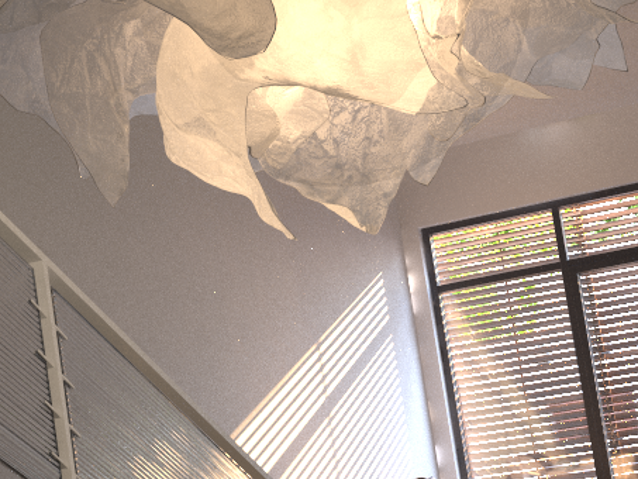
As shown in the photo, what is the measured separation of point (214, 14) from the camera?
1313 millimetres

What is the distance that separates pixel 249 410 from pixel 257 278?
2.85 feet

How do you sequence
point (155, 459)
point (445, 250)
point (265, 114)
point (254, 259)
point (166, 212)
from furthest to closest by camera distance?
point (445, 250), point (254, 259), point (166, 212), point (155, 459), point (265, 114)

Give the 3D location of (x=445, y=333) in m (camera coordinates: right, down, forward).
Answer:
(1.05, 0.77, 10.22)

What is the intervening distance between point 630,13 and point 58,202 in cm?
352

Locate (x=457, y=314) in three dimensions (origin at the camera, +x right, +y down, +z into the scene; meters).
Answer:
(1.14, 0.62, 10.25)

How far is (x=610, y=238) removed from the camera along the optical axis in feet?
32.3

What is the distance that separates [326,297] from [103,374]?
4.58 m

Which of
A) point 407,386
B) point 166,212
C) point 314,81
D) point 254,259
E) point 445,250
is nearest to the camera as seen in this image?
point 314,81

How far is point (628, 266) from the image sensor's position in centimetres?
976

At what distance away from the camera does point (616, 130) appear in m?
9.74

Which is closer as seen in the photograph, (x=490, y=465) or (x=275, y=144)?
(x=275, y=144)

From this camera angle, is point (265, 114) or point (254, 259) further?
point (254, 259)

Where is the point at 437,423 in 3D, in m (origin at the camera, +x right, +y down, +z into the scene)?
(0.96, 1.50, 10.04)

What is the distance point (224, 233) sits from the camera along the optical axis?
7.20 meters

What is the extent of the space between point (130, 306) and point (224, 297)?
1.04 metres

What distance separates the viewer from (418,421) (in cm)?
977

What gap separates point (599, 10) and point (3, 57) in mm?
742

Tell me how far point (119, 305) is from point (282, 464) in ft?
5.88

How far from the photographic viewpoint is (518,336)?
10034mm

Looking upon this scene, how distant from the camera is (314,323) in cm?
818

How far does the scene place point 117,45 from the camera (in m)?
1.59

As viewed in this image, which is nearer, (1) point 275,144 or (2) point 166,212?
(1) point 275,144
